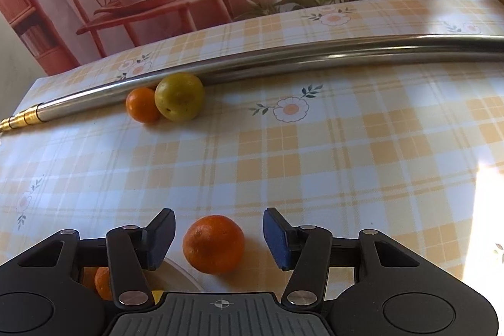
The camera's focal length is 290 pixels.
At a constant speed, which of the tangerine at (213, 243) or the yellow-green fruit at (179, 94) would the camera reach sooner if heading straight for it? the tangerine
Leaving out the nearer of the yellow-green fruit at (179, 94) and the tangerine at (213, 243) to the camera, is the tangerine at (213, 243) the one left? no
